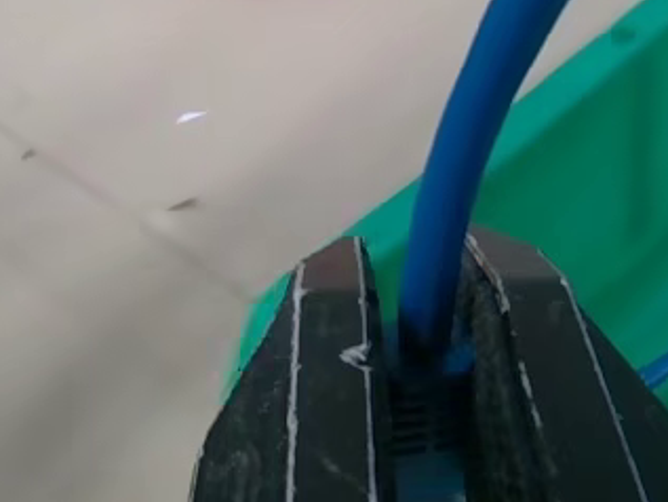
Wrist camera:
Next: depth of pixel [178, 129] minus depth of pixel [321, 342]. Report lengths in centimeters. 24.9 cm
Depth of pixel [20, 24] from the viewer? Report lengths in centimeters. 40.8 cm
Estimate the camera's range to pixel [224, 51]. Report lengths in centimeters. 35.3 cm
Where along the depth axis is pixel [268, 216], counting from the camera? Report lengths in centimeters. 27.9 cm
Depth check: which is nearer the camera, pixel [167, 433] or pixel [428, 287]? pixel [428, 287]
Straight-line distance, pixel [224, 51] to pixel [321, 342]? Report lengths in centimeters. 29.9 cm
